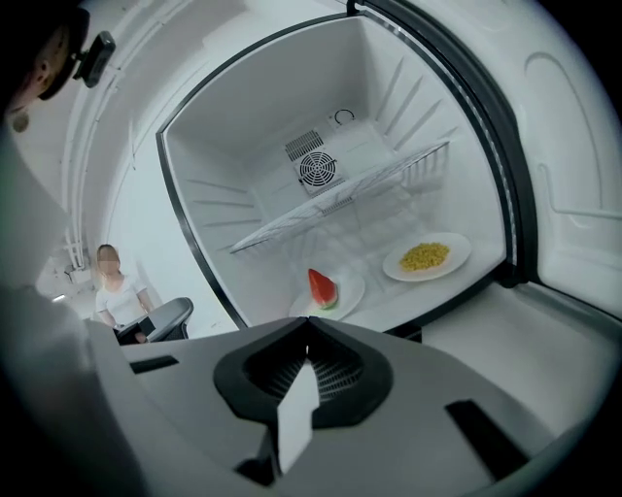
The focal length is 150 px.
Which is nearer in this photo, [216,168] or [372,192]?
[216,168]

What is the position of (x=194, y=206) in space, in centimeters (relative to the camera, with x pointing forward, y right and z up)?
(17.4, -16.7, 5.9)

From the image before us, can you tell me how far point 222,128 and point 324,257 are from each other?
0.355 m

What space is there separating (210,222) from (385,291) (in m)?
0.286

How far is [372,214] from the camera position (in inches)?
12.75

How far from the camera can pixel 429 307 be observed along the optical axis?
143 millimetres

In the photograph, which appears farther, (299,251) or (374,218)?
(299,251)

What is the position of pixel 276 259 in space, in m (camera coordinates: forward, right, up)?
(0.329, -0.080, -0.028)

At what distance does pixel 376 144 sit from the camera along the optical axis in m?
0.280

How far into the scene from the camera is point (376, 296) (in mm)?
210

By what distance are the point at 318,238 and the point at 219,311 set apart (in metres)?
0.685

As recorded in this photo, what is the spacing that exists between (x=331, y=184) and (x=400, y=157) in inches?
7.35

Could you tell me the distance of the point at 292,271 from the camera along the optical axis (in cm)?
37.2

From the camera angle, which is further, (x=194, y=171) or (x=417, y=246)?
(x=417, y=246)

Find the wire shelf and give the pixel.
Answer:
(341,200)

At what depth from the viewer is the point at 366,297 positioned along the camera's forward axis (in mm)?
222

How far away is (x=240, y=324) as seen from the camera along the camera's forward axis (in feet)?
0.612

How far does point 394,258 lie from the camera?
0.264m
